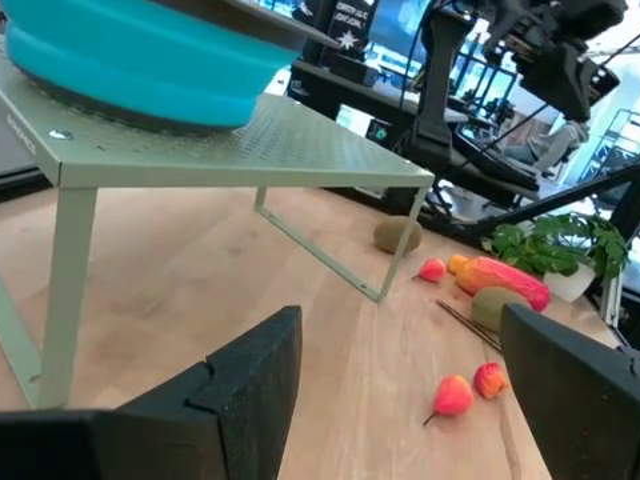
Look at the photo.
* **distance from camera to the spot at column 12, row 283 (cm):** 33.4
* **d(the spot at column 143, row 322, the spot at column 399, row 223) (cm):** 37.6
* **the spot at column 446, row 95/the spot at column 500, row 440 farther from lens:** spot at column 446, row 95
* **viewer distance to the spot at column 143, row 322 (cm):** 33.8
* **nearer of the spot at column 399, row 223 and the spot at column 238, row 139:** spot at column 238, row 139
